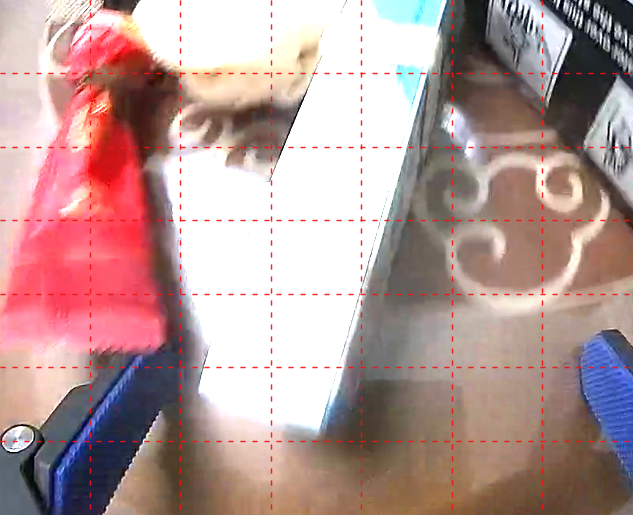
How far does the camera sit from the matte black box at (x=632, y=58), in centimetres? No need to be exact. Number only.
9

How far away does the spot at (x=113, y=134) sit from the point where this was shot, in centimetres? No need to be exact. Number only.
14

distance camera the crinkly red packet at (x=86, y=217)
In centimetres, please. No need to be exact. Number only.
12

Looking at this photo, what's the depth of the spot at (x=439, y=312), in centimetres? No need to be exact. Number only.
12

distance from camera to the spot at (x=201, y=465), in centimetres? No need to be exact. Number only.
12

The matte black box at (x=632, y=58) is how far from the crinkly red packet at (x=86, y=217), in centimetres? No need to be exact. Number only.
15

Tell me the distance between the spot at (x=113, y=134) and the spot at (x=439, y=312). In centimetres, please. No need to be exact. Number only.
11

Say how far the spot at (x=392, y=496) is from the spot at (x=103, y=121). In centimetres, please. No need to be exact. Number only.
13

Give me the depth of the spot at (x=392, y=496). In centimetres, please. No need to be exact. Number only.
11

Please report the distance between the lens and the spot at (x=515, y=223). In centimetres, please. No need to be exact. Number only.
13

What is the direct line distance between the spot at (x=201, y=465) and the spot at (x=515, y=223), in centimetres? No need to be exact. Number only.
11

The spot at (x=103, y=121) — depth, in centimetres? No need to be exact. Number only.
13

